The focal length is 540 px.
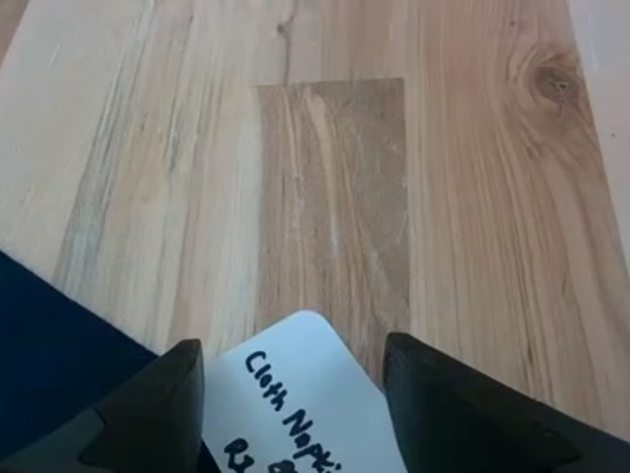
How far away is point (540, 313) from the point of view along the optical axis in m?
0.119

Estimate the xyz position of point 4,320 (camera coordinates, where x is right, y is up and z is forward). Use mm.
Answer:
(-78, -21, 125)

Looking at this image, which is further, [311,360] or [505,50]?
[505,50]

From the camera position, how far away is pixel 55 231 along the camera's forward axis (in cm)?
14.0

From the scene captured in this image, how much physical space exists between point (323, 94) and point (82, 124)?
7.3 cm

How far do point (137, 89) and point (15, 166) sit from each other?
0.144 ft

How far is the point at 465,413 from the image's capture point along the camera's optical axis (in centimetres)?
7.6

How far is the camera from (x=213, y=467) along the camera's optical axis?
0.320 feet

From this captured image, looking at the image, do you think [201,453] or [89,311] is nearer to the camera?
[201,453]

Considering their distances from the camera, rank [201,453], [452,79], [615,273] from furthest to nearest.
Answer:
[452,79] → [615,273] → [201,453]

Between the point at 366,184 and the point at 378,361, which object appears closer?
the point at 378,361

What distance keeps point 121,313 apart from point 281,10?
110 mm

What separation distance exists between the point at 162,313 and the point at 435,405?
0.224 ft

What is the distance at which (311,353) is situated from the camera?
0.372 feet

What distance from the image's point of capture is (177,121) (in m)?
0.157

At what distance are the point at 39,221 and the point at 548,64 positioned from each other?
0.472 ft

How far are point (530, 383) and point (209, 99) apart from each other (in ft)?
0.368

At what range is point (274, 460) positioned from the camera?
9.9 cm

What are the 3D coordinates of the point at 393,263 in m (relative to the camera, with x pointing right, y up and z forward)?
(0.017, -0.006, 0.127)

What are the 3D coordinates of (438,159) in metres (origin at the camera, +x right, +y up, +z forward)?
(0.030, 0.019, 0.141)

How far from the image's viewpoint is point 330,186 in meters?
0.140

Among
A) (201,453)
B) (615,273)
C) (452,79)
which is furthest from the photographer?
(452,79)

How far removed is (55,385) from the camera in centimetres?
11.5
